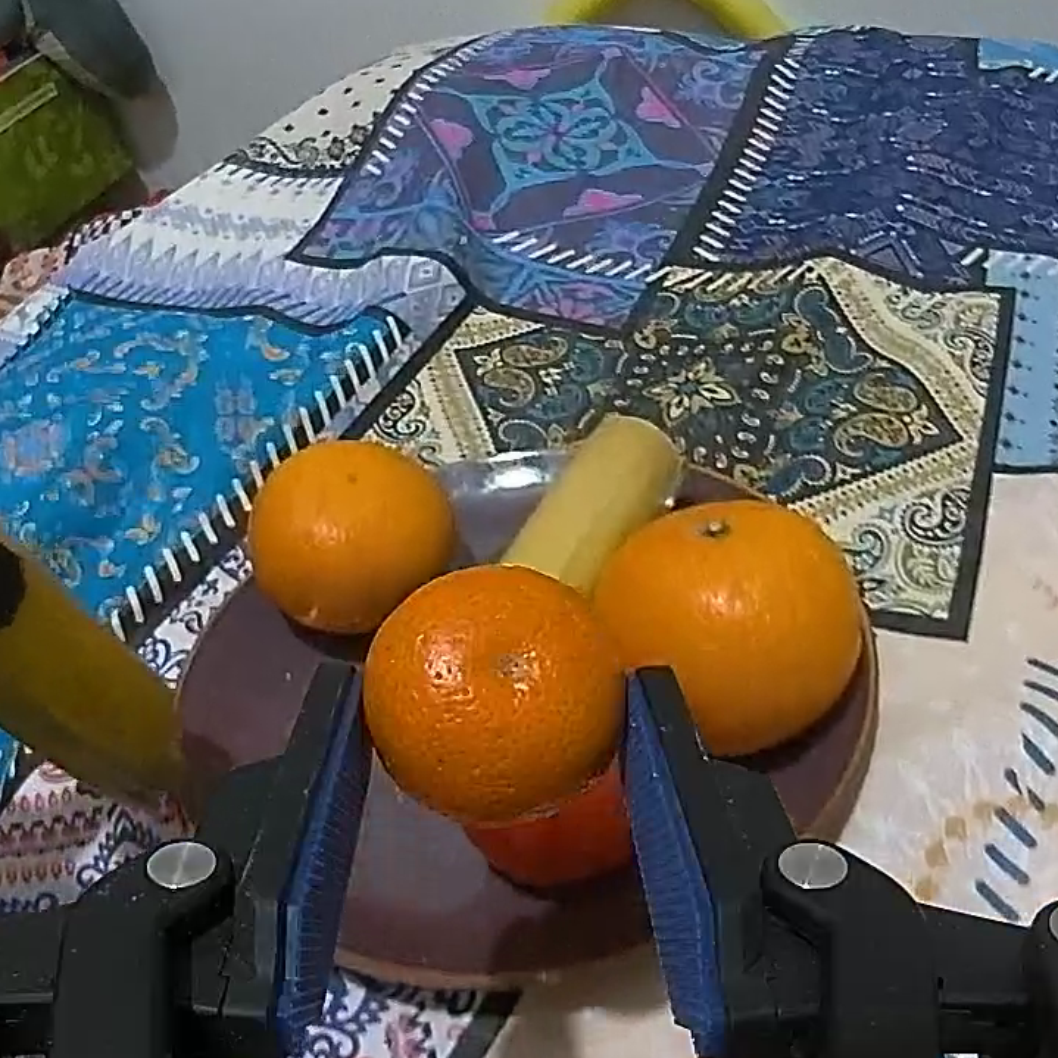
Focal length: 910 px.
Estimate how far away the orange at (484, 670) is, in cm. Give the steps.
True size ≈ 3.2 cm
Edge pixels: (452, 572), (532, 812)
Apparent size = √((532 − 452)² + (812 − 572)²) = 253 px
Depth = focal length × true size ÷ apparent size = 910 × 3.2 ÷ 253 = 11.5 cm
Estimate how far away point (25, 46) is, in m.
1.308
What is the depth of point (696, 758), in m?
0.093
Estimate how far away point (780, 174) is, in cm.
43.6
